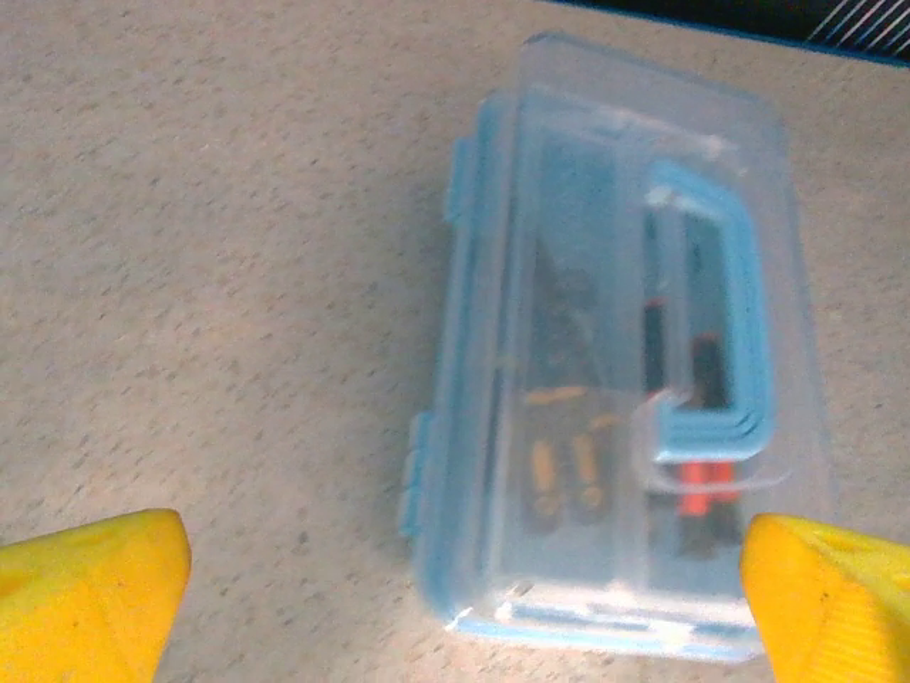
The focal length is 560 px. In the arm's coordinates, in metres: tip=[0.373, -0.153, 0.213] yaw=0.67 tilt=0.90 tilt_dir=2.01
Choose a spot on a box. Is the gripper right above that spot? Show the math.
Box: at (677, 411)
Spot straight below the gripper: (349, 560)
Offset right in the image ≈ 0.102 m
Offset up in the image ≈ 0.050 m
Image right, in the arm's axes = (cos(yaw), sin(yaw)) = (cos(0.67), sin(0.67)) = (0.784, 0.621)
Image up, in the arm's axes = (-sin(yaw), cos(yaw)) = (-0.621, 0.784)
Move = offset right × image right + offset up × image up = 0.102 × (0.784, 0.621) + 0.050 × (-0.621, 0.784) = (0.049, 0.103) m
Target = tip + move = (0.373, -0.153) + (0.049, 0.103) = (0.422, -0.050) m
Length of the move = √(0.049² + 0.103²) = 0.114 m
Lined up (within 0.02 m)? 0.114 ≥ 0.02, so no
